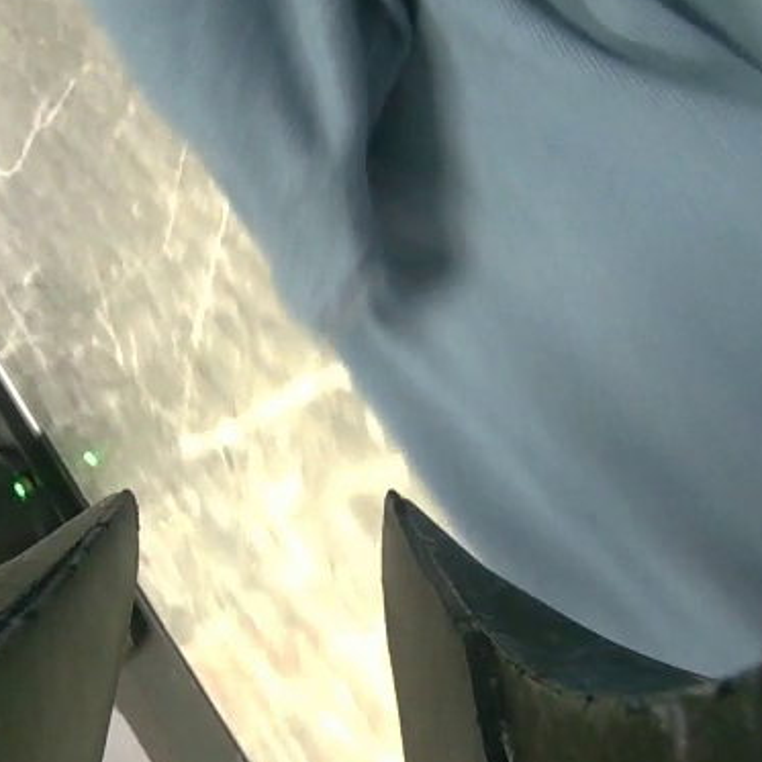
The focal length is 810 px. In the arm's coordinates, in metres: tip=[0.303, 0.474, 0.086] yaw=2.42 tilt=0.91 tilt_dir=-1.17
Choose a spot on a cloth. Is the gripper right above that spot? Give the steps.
Cloth: at (581, 182)
Spot straight below the gripper: (459, 408)
Error right in the picture: about 0.021 m
Error up in the picture: about 0.055 m
Picture right, in the arm's axes = (cos(yaw), sin(yaw)) = (cos(2.42), sin(2.42)) = (-0.751, 0.661)
Picture up, in the arm's axes = (-sin(yaw), cos(yaw)) = (-0.661, -0.751)
Move = error right * picture right + error up * picture up = 0.021 * (-0.751, 0.661) + 0.055 * (-0.661, -0.751) = (-0.052, -0.027) m
Target = tip + move = (0.303, 0.474) + (-0.052, -0.027) = (0.251, 0.447) m
Length of the move = sqrt((-0.052)^2 + (-0.027)^2) = 0.059 m
Lined up (within 0.02 m)? 0.059 >= 0.02, so no
